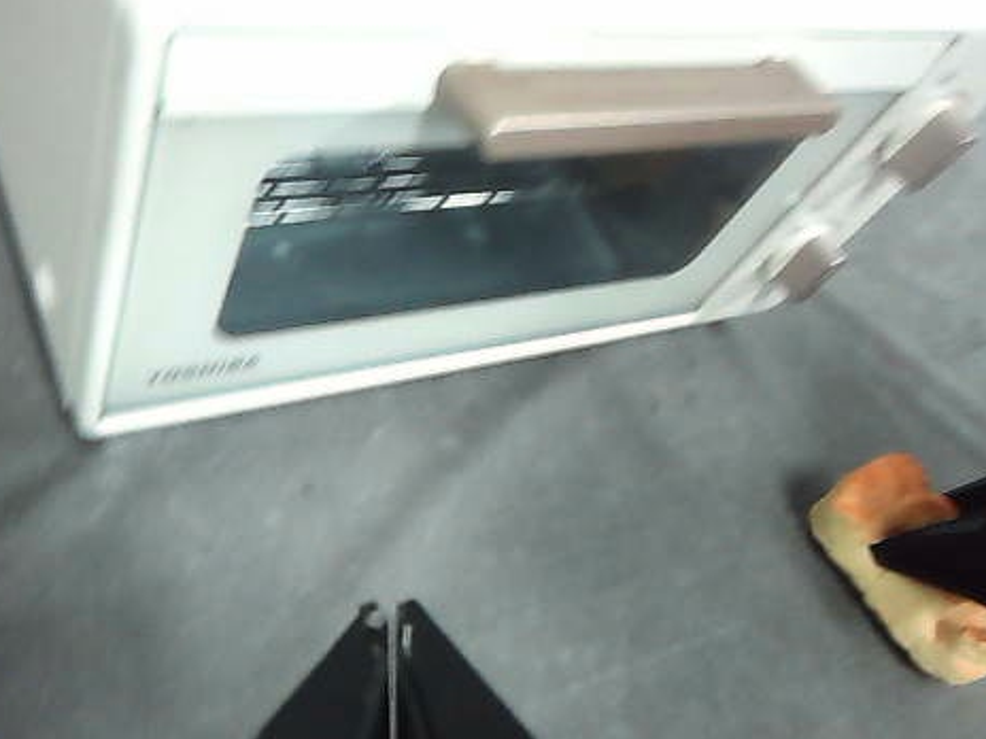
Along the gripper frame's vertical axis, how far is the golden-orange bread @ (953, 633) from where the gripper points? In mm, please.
It's 164 millimetres down in the gripper's frame.
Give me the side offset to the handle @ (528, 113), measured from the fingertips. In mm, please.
Looks like 33 millimetres right.
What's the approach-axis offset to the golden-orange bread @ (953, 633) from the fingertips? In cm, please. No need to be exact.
Something like 24 centimetres.
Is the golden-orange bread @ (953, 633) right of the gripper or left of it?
Looks like right.
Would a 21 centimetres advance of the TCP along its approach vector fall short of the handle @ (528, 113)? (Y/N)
N
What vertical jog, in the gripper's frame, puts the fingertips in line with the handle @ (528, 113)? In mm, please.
Move the gripper 53 millimetres up.
